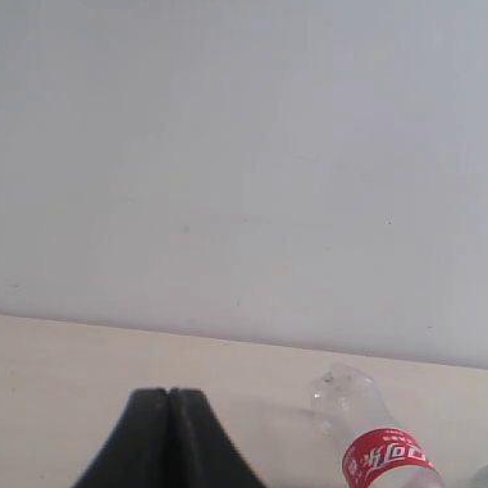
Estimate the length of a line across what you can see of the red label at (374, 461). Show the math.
Actual size ≈ 5.7 cm
Edges: (344, 476), (416, 442)
Size in the image = sqrt((416 - 344)^2 + (476 - 442)^2) = 80 px
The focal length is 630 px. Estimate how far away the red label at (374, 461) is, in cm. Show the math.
Depth = focal length * actual size / size in the image = 630 * 5.7 / 80 = 44.9 cm
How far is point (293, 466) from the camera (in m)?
0.52
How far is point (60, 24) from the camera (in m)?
0.59
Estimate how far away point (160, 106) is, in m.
0.63
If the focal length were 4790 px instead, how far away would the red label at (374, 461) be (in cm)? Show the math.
Depth = focal length * actual size / size in the image = 4790 * 5.7 / 80 = 341.3 cm
